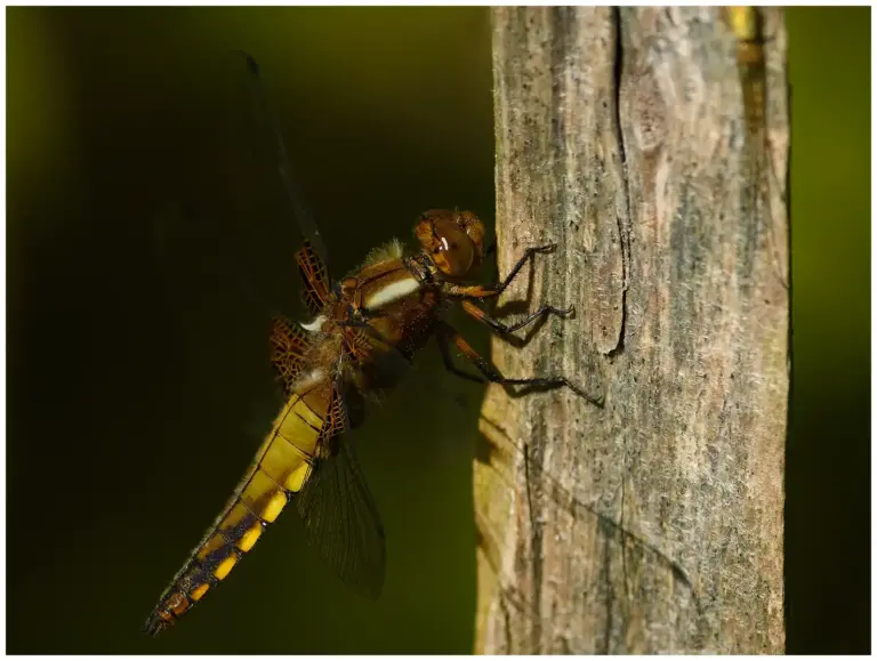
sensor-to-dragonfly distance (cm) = 10.5
